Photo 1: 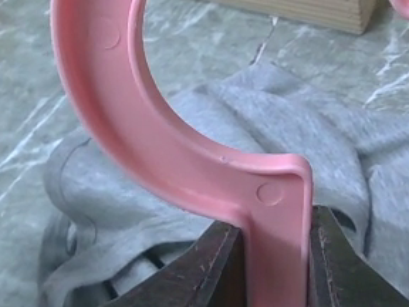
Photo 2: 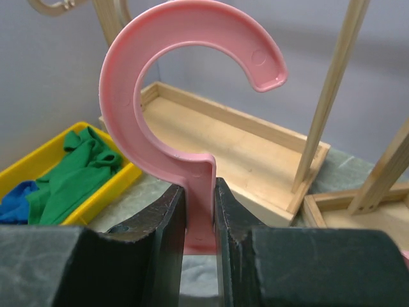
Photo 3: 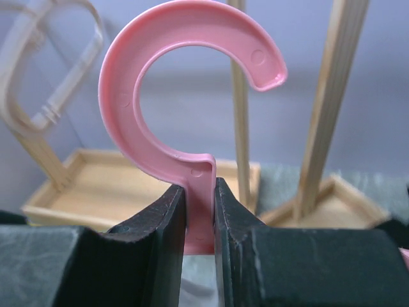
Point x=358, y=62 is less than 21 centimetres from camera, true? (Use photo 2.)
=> no
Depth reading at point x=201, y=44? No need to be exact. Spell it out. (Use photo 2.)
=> ten centimetres
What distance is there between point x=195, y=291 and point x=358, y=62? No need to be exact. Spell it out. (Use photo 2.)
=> fifty-five centimetres
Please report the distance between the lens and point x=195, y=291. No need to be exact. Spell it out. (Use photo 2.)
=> forty-three centimetres
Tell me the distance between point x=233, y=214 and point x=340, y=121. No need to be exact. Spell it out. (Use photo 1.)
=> twenty-two centimetres
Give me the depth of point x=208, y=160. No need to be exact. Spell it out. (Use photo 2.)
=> twelve centimetres
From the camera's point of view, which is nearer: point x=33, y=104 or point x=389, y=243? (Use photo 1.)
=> point x=389, y=243
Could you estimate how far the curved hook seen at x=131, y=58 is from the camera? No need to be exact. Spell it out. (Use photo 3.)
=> ten centimetres
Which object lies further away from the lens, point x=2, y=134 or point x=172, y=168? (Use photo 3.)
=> point x=2, y=134
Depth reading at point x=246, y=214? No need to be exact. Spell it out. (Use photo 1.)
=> twelve centimetres
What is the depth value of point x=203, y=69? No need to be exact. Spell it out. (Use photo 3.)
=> fifty-nine centimetres
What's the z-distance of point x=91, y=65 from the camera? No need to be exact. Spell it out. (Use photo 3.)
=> sixty-six centimetres
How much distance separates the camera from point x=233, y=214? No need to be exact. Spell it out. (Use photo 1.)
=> twelve centimetres
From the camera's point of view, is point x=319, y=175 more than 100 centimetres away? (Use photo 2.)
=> no
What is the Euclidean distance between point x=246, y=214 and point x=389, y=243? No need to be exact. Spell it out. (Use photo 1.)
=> eighteen centimetres
